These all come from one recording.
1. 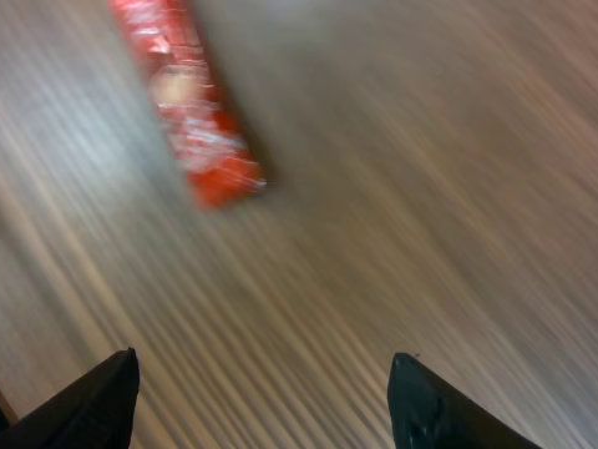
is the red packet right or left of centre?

left

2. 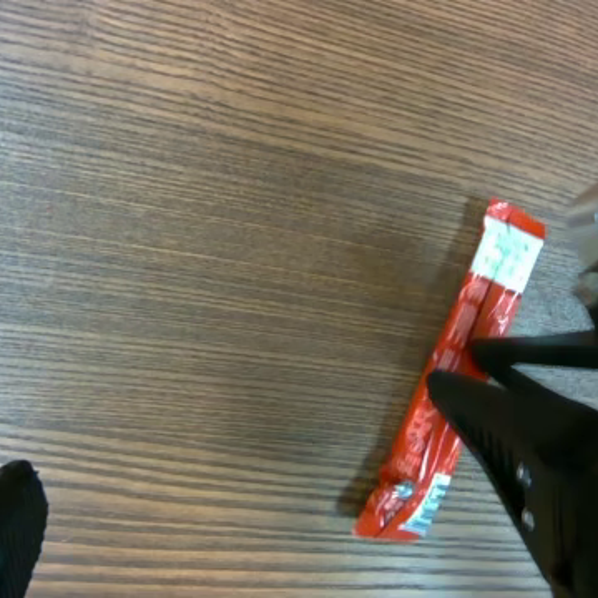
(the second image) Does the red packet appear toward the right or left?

right

